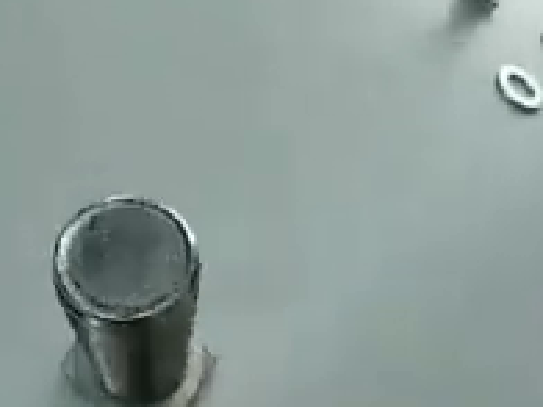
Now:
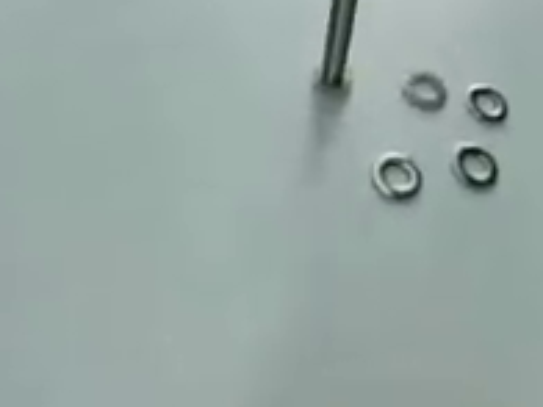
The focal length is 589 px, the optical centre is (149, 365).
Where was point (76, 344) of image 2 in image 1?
[132, 77]
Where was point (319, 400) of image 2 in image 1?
[382, 233]
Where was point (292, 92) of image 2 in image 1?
out of view
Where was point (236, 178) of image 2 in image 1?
[362, 18]
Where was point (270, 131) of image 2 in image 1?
[407, 2]
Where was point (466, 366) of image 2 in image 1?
out of view
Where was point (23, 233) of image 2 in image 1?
out of view
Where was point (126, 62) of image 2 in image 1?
out of view
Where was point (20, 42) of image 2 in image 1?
out of view
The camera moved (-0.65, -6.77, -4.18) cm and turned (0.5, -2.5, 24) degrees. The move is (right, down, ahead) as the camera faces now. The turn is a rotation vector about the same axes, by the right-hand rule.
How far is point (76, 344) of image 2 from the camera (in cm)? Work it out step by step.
In image 1: (132, 77)
Lens distortion: too large to triangulate
Estimated depth ≈ 20.0 cm
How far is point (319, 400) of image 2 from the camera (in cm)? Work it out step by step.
In image 1: (382, 233)
Lens distortion: too large to triangulate
Estimated depth ≈ 18.3 cm
